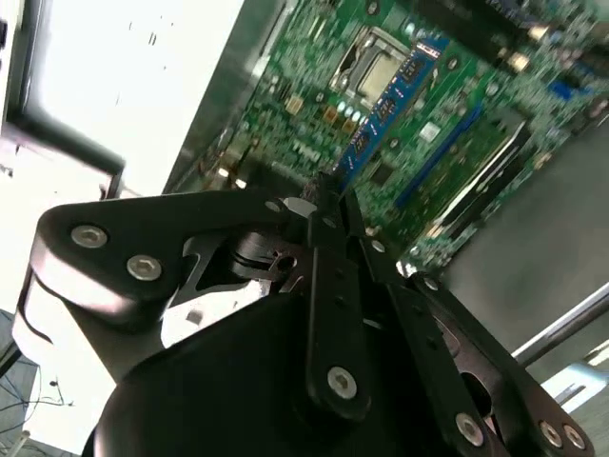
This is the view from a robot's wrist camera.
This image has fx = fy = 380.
what depth is the ram @ (391, 106) at

approximately 149 millimeters

what depth is point (464, 335) at

approximately 106 millimeters

what depth is point (52, 68) at

approximately 176 millimeters

what depth is point (168, 68) at

approximately 173 millimeters

what depth is point (152, 36) at

approximately 167 millimeters

